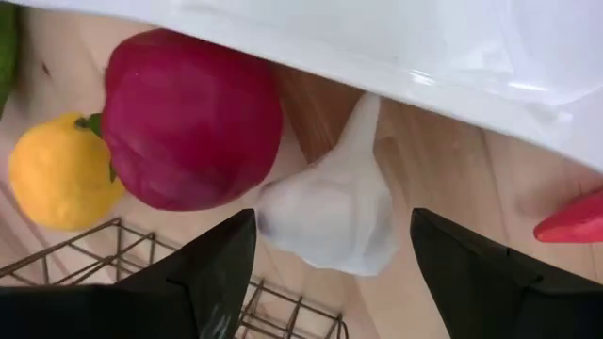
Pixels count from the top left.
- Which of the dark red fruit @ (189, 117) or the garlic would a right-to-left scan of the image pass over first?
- the garlic
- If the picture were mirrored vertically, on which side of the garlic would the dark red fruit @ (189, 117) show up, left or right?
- left
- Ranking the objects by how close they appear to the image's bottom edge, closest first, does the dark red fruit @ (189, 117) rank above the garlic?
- no
